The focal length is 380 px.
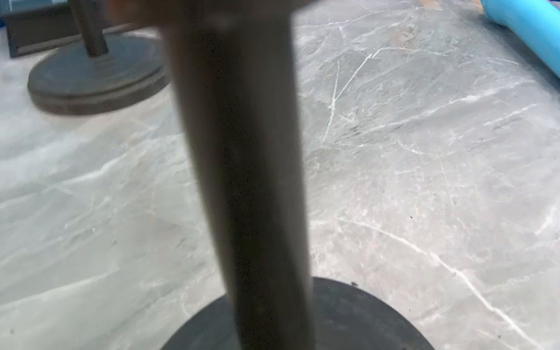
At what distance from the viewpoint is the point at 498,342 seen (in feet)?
0.49

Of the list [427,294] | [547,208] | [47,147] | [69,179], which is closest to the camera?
[427,294]

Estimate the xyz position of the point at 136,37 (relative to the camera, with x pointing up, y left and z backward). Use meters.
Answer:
(0.118, 0.129, -0.352)

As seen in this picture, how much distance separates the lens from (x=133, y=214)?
0.21 meters

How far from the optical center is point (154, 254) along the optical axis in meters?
0.19

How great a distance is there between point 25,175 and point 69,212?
53mm

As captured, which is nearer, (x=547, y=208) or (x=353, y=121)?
(x=547, y=208)

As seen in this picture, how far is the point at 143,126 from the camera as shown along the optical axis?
0.28 metres

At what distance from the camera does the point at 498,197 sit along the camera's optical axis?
0.20 metres

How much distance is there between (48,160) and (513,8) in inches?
15.62

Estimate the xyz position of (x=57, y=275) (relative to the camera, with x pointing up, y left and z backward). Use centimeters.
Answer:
(-4.3, 10.3, -18.8)

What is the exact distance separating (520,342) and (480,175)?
97mm

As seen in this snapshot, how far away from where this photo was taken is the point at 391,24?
0.40 m

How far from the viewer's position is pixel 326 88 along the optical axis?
12.01 inches

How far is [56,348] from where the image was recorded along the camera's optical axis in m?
0.16

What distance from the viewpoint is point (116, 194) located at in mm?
227

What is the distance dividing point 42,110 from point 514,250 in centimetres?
32.8

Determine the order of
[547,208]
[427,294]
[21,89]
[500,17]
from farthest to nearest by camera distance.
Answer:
[500,17] > [21,89] > [547,208] > [427,294]

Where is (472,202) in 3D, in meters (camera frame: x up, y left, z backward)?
(-0.014, -0.105, -0.203)

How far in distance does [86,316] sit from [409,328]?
0.437 feet

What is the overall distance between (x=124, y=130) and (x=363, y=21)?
27.5 cm

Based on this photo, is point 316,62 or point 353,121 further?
point 316,62

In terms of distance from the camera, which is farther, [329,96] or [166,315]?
[329,96]
